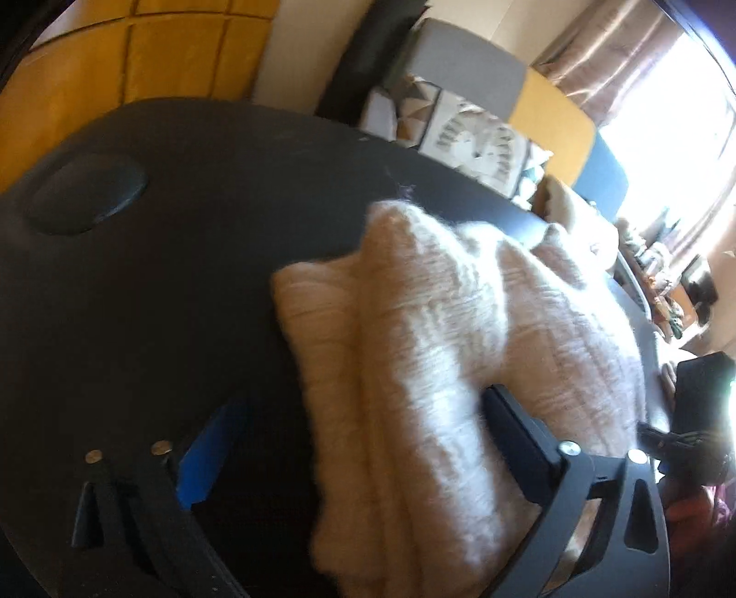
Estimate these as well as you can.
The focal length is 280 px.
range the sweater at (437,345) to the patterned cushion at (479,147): 0.829 m
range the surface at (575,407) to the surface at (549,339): 0.032 m
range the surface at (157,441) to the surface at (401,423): 0.103 m
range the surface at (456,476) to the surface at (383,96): 0.850 m
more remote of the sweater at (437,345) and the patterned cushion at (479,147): the patterned cushion
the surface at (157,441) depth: 0.087 m
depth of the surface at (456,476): 0.072 m
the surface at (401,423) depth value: 0.082 m
